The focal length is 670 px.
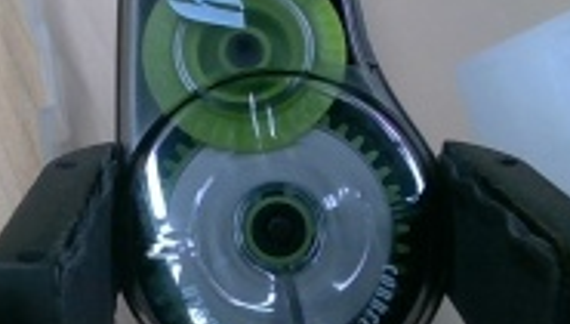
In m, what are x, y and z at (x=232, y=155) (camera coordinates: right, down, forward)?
(-0.007, -0.001, 0.088)

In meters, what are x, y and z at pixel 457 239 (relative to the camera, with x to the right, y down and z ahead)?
(0.023, 0.010, 0.092)

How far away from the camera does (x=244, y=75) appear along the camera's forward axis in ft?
0.296

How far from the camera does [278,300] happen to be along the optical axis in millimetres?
86

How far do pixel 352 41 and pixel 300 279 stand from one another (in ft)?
0.111

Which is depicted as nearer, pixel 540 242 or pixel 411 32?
pixel 540 242

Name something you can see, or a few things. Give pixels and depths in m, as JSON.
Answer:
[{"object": "correction tape dispenser", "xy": [263, 158], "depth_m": 0.088}]

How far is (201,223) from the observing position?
0.285 ft

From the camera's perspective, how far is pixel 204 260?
0.086 metres

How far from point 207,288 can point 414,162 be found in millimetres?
32

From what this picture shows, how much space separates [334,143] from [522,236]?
0.025 m

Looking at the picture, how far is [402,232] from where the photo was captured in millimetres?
90

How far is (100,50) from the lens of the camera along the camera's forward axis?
171 millimetres

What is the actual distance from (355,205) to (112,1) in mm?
114

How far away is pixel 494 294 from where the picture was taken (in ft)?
0.275

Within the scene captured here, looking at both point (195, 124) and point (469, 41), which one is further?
point (469, 41)

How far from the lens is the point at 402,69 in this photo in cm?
18.7

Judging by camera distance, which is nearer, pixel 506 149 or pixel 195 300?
pixel 195 300
